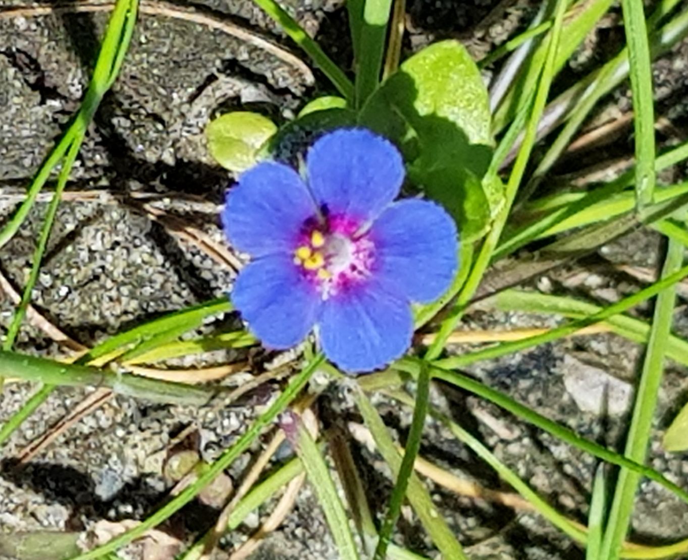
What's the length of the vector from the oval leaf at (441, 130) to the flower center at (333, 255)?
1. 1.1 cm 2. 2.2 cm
1
